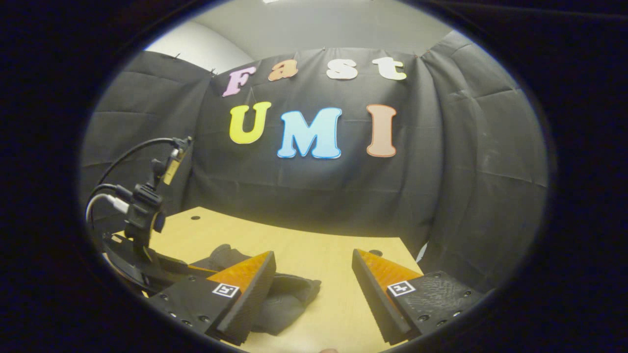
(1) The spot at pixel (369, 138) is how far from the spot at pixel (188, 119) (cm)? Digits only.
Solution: 151.1
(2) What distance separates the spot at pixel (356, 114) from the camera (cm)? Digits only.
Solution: 71.9
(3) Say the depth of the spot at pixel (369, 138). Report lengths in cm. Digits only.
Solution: 72.0
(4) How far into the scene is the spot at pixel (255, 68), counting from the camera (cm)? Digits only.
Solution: 88.4
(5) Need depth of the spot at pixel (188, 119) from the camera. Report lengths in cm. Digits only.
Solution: 98.4
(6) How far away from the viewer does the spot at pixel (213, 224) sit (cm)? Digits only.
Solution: 61.3
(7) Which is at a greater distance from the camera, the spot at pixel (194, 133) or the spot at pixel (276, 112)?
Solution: spot at pixel (194, 133)
